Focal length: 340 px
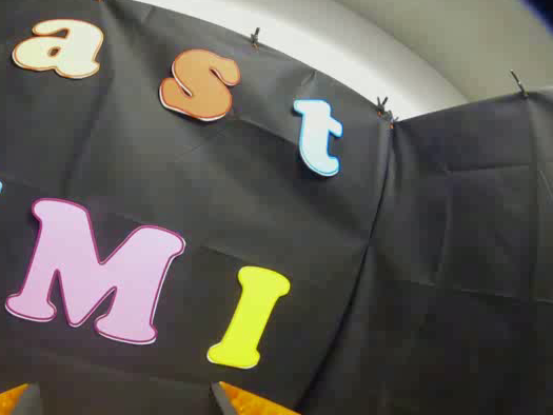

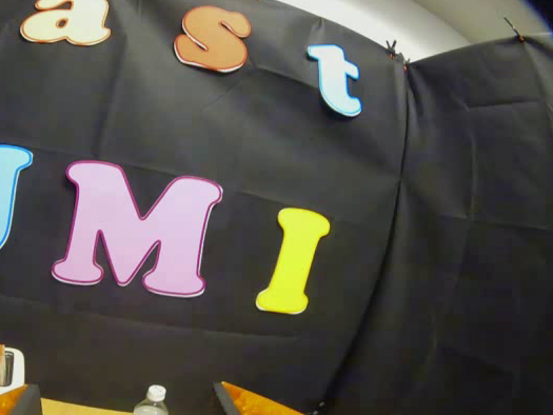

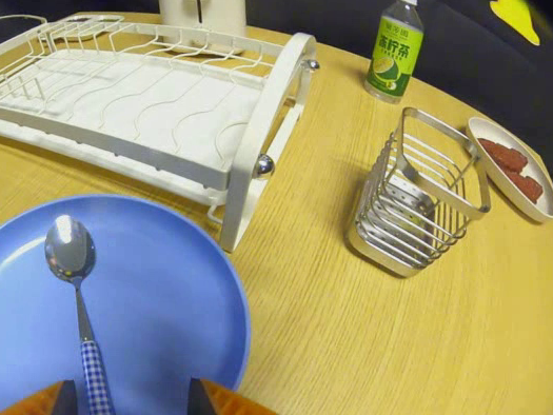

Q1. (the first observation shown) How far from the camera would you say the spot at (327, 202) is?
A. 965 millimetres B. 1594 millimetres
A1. A.

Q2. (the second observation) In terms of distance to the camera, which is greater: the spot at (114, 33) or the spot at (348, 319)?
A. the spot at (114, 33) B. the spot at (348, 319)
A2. B.

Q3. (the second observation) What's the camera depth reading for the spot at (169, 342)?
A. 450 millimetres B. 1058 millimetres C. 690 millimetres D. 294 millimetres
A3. C.

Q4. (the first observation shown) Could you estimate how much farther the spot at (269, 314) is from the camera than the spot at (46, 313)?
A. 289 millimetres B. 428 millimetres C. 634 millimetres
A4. A.

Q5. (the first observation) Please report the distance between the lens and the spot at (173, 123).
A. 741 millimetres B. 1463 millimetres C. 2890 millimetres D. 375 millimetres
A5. A.

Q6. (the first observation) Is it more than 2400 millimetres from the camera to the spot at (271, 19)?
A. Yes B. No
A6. B.

